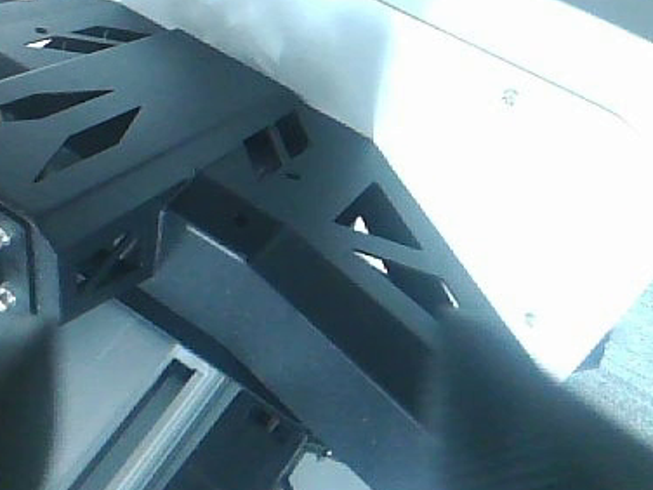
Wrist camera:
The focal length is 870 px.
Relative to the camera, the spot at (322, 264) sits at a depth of 0.28 m.
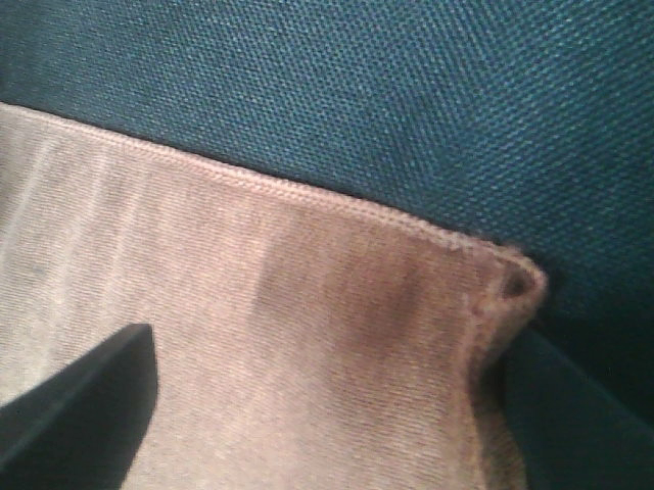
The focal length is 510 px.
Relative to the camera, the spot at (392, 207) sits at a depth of 0.12 m.
